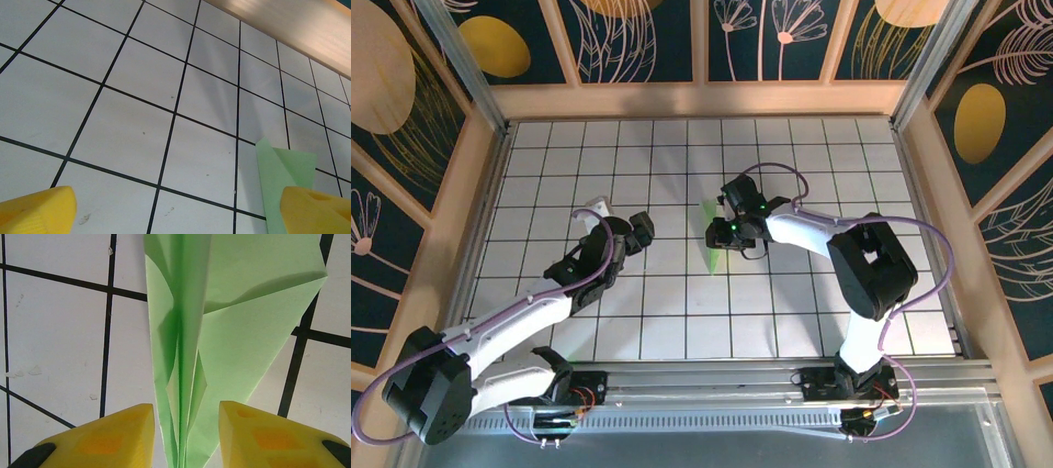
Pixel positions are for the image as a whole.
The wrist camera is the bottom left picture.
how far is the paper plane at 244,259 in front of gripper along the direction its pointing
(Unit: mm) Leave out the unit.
37

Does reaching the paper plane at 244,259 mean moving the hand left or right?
right

